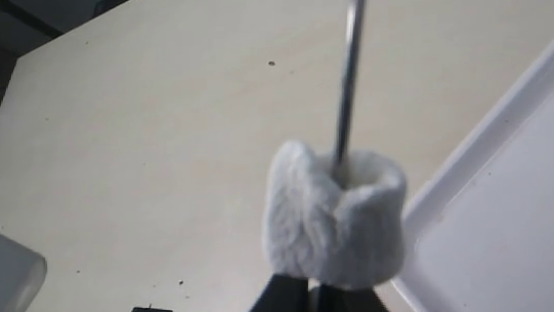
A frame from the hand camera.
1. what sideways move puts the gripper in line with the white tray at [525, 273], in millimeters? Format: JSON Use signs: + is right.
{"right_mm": 108}
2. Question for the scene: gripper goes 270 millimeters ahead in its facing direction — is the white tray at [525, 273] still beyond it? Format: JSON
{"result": false}
